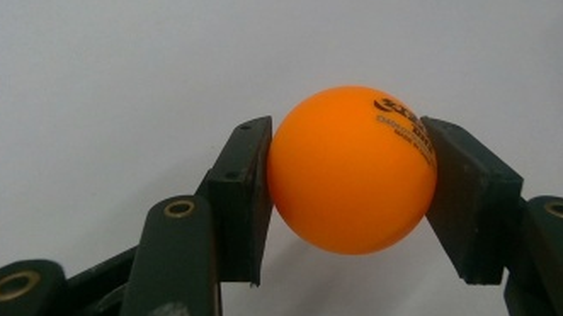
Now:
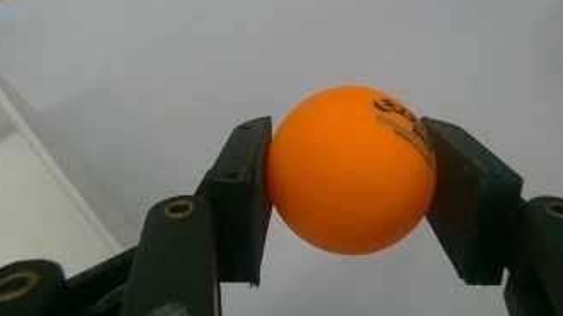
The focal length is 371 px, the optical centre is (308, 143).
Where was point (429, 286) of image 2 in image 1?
out of view
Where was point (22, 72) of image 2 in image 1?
out of view
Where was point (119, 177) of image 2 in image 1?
out of view
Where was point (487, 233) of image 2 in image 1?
on the gripper
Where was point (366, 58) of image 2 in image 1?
[270, 92]
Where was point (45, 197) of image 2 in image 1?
out of view
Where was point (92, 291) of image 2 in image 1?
on the gripper
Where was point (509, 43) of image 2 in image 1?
[502, 60]
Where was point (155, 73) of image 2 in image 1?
out of view
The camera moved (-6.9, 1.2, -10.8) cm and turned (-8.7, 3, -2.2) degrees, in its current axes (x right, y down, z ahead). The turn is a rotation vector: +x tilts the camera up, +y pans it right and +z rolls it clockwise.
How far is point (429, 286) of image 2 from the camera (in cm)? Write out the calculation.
Match in image 1: out of view, so can't triangulate
Depth by eye ≈ 21.5 cm
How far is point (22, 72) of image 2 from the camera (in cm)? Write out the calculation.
Match in image 1: out of view, so can't triangulate
Depth by eye ≈ 24.5 cm
